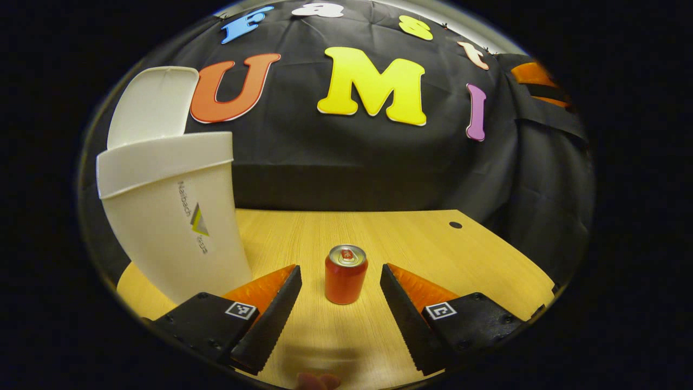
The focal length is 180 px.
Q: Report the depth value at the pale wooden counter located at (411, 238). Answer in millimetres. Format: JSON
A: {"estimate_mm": 456}
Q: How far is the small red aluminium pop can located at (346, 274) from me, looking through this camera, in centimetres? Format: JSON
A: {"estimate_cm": 20.7}
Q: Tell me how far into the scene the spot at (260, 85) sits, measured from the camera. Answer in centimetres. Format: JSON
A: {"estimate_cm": 36.7}
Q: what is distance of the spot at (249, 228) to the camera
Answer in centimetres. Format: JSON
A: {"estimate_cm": 43.0}
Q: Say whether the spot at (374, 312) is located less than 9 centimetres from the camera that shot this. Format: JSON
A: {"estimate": false}
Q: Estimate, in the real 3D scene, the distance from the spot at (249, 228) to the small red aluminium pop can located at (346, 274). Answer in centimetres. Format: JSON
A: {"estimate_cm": 35.2}
